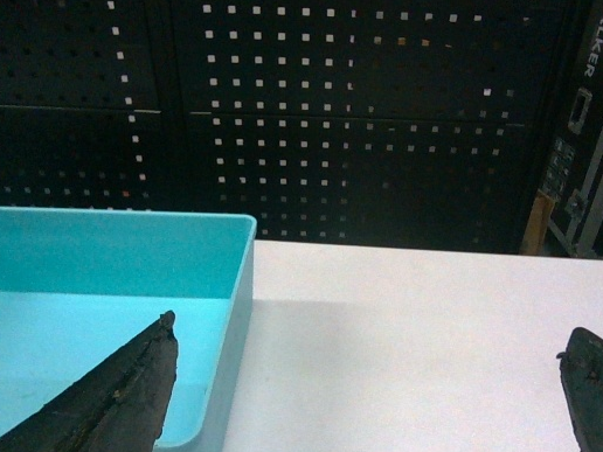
Is point x=470, y=395 more distant from the camera than 700 millimetres?
No.
Which has more distance from the camera: point x=483, y=326 or point x=288, y=394?
Point x=483, y=326.
does point x=418, y=16 sit closer to the lens than point x=355, y=148 does
Yes.
Less than 400 millimetres from the camera: is that where point x=450, y=102 is?
No.
Report the depth value at point x=594, y=352. In mm, please. No need to be exact. Say it as you would aloud.
Eighty-seven millimetres.
How far is point x=470, y=395 from point x=355, y=148? In mm, please. No need to be exact. Say it as you would aloud.
Five hundred seventeen millimetres.
How far from point x=450, y=102 is point x=418, y=16? In mm, please. No need to be exact. Say it as you would aloud.
One hundred forty-eight millimetres.
